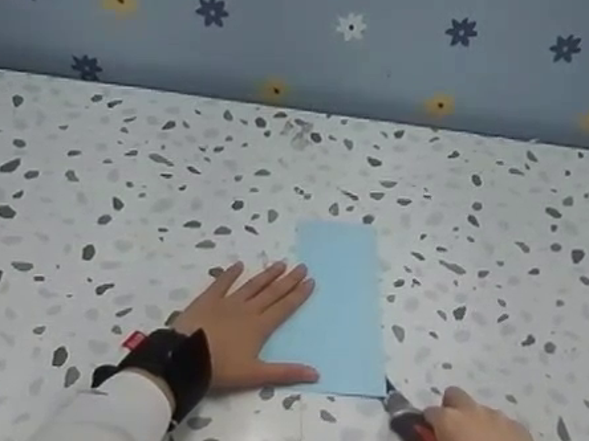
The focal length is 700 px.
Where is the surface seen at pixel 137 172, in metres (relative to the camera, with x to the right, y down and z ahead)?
(-0.173, -0.053, 0.775)

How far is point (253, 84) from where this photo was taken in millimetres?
889

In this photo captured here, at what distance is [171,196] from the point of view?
0.76 meters

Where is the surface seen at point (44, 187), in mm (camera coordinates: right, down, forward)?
(-262, -35, 738)

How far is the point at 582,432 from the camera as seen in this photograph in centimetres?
63.6

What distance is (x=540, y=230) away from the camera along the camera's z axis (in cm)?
81.3

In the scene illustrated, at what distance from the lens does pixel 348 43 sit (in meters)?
0.85

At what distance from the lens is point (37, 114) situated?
81.3 cm

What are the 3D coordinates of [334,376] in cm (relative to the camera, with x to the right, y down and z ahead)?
(3.7, 14.2, 63.0)

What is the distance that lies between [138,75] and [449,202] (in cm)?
41.6

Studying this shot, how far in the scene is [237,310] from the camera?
636 millimetres

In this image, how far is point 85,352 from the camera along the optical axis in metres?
0.62

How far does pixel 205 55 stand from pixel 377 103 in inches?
8.87

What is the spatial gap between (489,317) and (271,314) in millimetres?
229

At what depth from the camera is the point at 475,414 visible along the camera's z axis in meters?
0.53

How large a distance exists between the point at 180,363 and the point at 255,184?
0.31 metres
